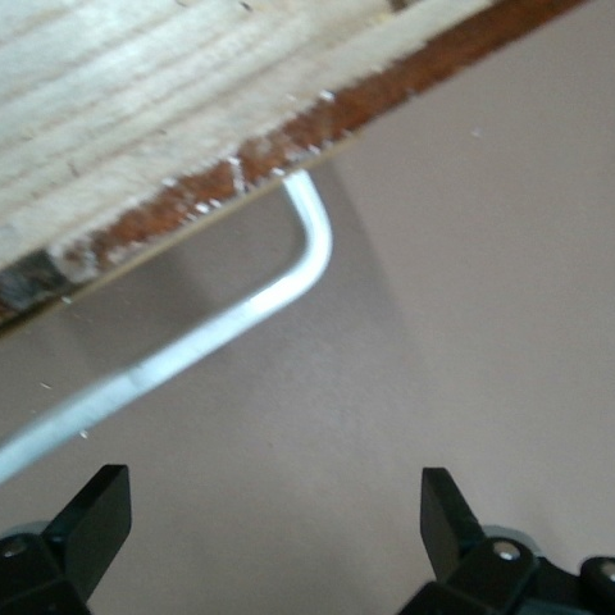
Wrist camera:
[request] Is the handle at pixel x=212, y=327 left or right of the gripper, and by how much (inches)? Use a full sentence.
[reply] Lining my fingers up with the handle at pixel x=212, y=327 takes a sideways move of 1.6in to the left.
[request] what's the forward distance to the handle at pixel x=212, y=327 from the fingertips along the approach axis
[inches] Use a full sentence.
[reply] Along the tool axis, the handle at pixel x=212, y=327 sits beyond the tool tip by 4.7in.
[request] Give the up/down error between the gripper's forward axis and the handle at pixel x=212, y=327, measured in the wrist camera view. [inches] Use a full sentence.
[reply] In the end effector frame, the vertical misalignment between the approach axis and the handle at pixel x=212, y=327 is 1.7in up.
